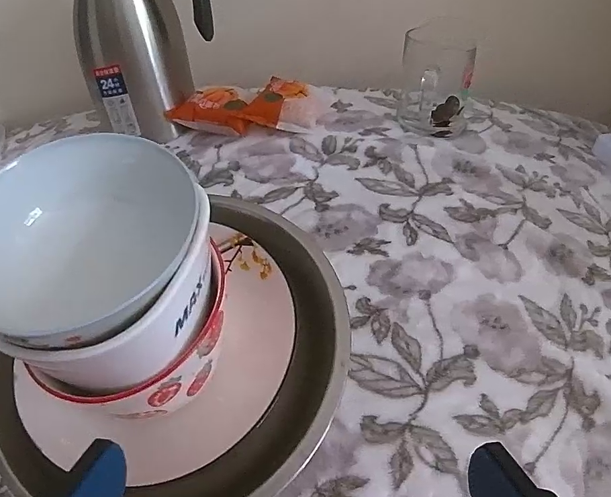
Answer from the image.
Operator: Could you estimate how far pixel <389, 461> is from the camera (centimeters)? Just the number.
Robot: 21.5
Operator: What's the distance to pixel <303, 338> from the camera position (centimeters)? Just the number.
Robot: 21.0
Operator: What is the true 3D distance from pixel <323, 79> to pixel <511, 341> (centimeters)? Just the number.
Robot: 45.9
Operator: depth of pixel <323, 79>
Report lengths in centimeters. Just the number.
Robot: 57.8
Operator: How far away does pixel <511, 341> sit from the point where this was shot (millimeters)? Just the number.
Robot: 265
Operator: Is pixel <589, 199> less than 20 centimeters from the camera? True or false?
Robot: false
